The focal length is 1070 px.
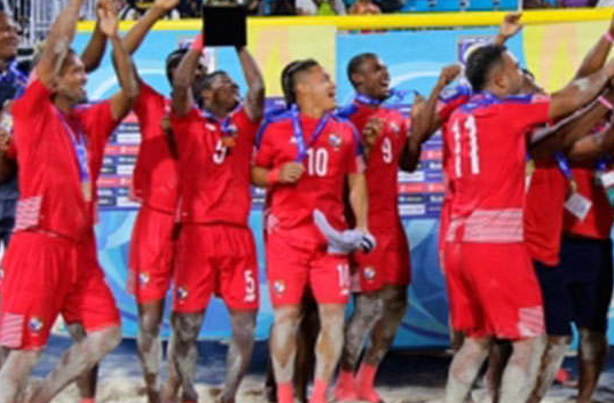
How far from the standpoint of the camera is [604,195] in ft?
20.7

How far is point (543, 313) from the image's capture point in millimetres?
5568

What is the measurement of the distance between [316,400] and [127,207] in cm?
300

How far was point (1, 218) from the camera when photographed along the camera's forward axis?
6419mm

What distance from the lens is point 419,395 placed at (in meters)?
7.10

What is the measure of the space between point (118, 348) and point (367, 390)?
266 centimetres

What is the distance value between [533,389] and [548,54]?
10.2 feet

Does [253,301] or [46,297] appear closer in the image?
[46,297]

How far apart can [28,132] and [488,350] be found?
255cm

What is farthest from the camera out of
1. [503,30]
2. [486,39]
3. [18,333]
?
[486,39]

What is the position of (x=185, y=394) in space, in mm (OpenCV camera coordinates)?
(-693, 1097, 6131)

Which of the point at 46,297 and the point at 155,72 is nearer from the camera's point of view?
the point at 46,297

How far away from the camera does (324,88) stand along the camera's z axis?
641cm

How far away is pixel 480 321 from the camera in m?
5.47

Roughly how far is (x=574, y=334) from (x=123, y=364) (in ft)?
11.4

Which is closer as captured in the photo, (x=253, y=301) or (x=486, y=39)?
(x=253, y=301)

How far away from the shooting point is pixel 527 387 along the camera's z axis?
530cm

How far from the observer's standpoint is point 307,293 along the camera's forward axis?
679 centimetres

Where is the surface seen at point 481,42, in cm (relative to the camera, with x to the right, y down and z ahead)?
(132, -120, 809)

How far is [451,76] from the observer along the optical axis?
20.9 ft

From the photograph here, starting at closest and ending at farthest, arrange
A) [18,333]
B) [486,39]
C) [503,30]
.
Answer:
[18,333]
[503,30]
[486,39]

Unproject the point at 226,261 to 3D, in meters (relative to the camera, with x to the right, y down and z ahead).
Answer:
(-0.47, 0.35, 6.23)

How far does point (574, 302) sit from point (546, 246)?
495mm
